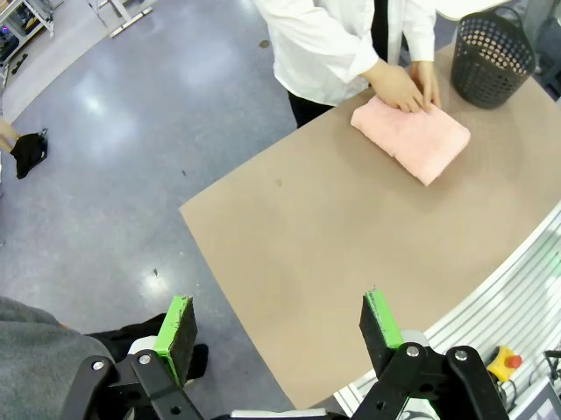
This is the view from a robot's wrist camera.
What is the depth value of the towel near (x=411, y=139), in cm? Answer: 70.4 cm.
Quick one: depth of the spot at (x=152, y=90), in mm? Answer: 2135 mm.
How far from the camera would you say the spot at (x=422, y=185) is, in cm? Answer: 73.5 cm.
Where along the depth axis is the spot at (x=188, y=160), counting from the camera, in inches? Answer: 74.4 in.
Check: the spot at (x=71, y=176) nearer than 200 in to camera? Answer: Yes.
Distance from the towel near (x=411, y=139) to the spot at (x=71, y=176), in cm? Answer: 232.5 cm.
